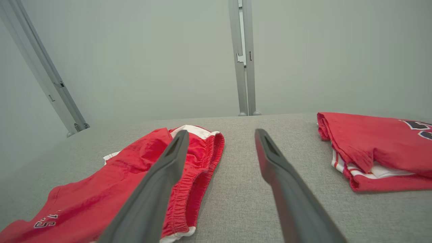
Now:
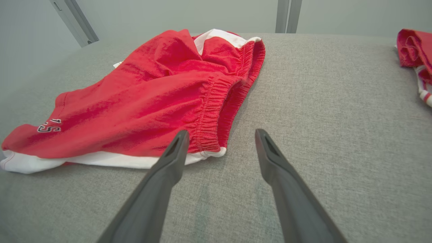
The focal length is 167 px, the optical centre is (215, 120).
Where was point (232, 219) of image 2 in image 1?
out of view
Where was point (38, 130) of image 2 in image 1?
[35, 226]
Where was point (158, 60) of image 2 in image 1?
[142, 156]
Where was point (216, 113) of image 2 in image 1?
[184, 202]
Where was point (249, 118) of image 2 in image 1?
[214, 197]
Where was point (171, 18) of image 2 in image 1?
[154, 103]
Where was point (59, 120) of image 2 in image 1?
[56, 216]
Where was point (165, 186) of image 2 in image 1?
on the gripper
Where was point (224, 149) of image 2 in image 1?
[193, 228]
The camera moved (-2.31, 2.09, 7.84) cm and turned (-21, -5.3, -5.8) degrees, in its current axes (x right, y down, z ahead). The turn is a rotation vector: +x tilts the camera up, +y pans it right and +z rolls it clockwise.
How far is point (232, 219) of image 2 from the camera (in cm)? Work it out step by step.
Same point in image 1: out of view, so can't triangulate
Depth ≈ 13.3 cm
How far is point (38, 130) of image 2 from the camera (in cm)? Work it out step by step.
Same point in image 1: (35, 226)
Lens distortion: too large to triangulate
Depth ≈ 19.4 cm
